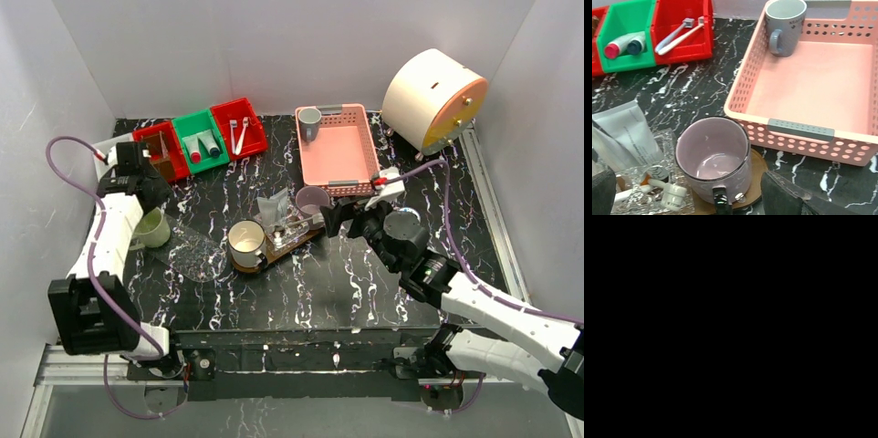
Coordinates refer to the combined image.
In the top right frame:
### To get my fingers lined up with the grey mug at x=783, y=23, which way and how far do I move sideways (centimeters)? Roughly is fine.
Around 15 cm right.

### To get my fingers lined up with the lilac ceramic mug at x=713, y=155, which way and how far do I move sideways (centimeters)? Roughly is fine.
Around 3 cm right.

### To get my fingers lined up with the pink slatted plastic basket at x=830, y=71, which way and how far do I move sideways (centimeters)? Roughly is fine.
Around 25 cm right.

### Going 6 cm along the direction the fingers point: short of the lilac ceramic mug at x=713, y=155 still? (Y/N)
Y

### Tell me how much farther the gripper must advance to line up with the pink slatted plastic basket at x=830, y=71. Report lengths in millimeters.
Close to 320 mm.

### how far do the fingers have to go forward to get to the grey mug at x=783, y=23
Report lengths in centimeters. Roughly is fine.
About 36 cm along the axis.

